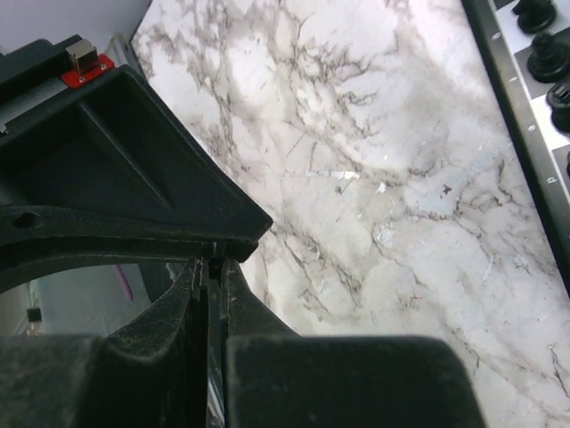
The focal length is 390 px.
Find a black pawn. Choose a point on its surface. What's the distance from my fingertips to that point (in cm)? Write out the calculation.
Where the fingertips would meet: pixel (217, 265), depth ≈ 14.9 cm
Black pawn: pixel (552, 58), depth ≈ 20.8 cm
Forward = object depth − fingertip depth = 20.8 − 14.9 = 5.9 cm
Right of the fingertips ≈ 18.0 cm
Down from the fingertips ≈ -10.5 cm
Total distance = √(forward² + right² + down²) = √(5.9² + 18.0² + (-10.5)²) = 21.7 cm
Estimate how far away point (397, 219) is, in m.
0.286
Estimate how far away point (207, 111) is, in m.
0.466
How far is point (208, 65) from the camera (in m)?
0.475
